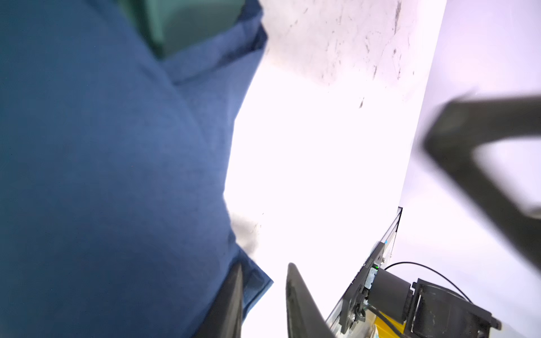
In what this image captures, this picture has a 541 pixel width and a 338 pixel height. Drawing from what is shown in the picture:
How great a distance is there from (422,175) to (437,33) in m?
0.316

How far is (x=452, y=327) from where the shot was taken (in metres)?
0.253

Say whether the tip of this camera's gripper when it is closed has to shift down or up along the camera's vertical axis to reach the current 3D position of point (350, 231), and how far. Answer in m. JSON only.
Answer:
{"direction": "down", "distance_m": 0.023}

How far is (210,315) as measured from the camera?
0.064 m

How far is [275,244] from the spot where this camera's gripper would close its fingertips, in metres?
0.026

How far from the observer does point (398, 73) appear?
0.247 meters

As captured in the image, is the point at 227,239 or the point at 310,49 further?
the point at 310,49

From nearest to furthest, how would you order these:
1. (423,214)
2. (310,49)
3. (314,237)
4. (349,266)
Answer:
(310,49)
(314,237)
(349,266)
(423,214)

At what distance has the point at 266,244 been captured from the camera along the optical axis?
112mm

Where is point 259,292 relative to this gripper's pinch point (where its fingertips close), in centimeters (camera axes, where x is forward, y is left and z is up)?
(0.7, 0.2, -1.1)

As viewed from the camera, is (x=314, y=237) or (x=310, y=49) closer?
(x=310, y=49)

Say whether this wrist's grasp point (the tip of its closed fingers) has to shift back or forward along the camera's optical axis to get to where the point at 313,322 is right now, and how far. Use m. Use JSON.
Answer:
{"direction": "back", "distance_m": 0.034}

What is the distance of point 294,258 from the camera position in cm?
14.0

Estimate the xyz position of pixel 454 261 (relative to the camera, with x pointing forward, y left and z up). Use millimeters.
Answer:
(523, -522, -246)

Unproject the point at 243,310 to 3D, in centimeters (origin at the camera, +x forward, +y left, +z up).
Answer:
(9.7, 1.1, -6.9)

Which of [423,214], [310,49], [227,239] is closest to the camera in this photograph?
[227,239]

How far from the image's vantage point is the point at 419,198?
53.7cm

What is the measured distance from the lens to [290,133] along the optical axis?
10.6 cm

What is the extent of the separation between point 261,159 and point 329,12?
0.297 feet

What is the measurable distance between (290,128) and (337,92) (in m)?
0.057

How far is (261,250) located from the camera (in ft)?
0.360

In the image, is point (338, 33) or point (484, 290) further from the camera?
point (484, 290)

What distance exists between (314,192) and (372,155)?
0.137 metres

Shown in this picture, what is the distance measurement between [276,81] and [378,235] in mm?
393

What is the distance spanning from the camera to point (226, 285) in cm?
7.8

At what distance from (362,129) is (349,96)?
52 mm

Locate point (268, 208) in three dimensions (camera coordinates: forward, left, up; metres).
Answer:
(0.106, -0.002, -0.022)
